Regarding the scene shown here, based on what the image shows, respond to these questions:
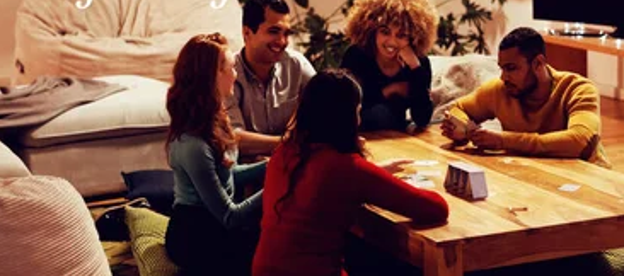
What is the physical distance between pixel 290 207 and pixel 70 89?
2548 millimetres

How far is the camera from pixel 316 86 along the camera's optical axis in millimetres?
3857

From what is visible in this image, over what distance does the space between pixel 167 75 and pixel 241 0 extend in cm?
141

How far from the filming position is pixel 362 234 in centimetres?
408

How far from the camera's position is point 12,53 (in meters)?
8.94

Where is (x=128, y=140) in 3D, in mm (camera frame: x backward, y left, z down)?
(-5965, 781, 11)

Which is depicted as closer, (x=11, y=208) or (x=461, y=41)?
(x=11, y=208)

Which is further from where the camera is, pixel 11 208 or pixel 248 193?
pixel 248 193

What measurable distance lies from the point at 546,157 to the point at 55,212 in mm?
2023

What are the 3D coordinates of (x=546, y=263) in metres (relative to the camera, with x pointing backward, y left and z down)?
(-4.53, -0.76, 0.41)

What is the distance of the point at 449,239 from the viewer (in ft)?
12.0

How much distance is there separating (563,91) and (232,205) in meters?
1.19

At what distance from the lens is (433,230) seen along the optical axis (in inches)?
148

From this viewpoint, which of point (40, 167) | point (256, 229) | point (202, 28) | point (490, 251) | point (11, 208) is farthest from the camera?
point (202, 28)

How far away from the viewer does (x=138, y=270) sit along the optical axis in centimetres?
477

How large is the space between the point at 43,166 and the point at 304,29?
11.4ft

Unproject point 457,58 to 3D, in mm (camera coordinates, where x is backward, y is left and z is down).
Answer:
(-6694, -699, -380)

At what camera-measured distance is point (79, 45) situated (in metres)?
7.84

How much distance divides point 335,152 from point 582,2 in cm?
432

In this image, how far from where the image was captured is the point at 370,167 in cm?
383

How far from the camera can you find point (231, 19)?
835 cm

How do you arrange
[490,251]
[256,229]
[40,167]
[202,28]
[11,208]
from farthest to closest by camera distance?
[202,28] > [40,167] > [256,229] > [490,251] > [11,208]
